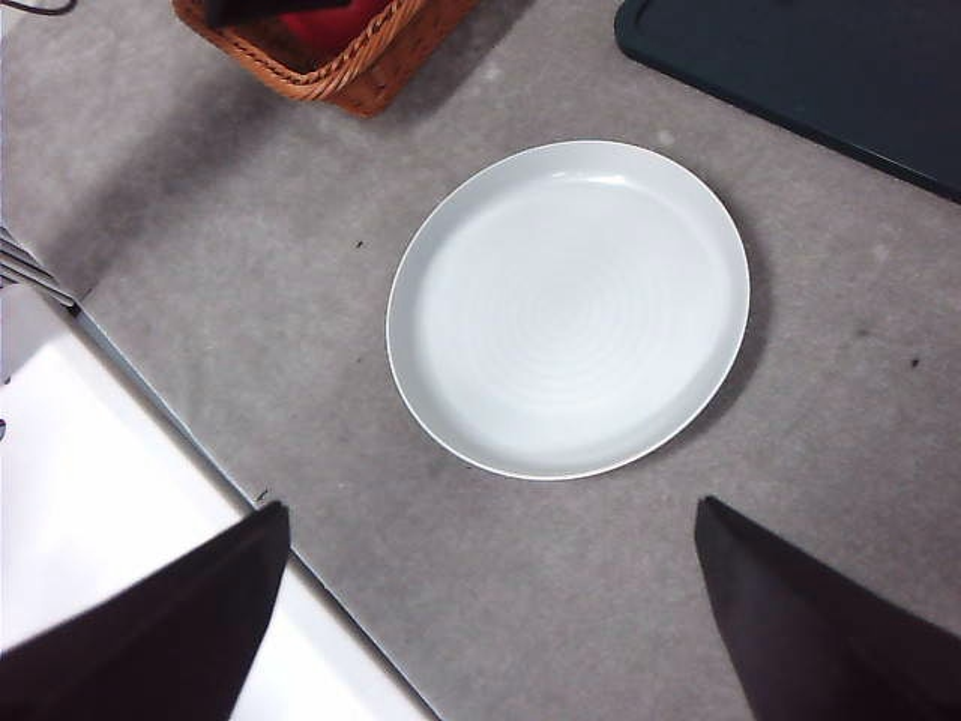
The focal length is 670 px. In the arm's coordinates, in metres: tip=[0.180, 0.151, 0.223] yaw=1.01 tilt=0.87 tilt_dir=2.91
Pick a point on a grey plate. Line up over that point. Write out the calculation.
Grey plate: pixel (571, 308)
Spot straight below the gripper: (653, 612)
Gap right in the image ~ -0.027 m
Gap up in the image ~ 0.148 m
Image right, in the arm's axes = (cos(yaw), sin(yaw)) = (cos(1.01), sin(1.01)) = (0.532, 0.847)
Image up, in the arm's axes = (-sin(yaw), cos(yaw)) = (-0.847, 0.532)
Move = gap right * image right + gap up * image up = -0.027 * (0.532, 0.847) + 0.148 * (-0.847, 0.532) = (-0.140, 0.056) m
Goal = tip + move = (0.180, 0.151) + (-0.140, 0.056) = (0.040, 0.207) m
Length of the move = sqrt((-0.140)**2 + 0.056**2) = 0.151 m
Lined up already (within 0.02 m)? 0.151 >= 0.02, so no
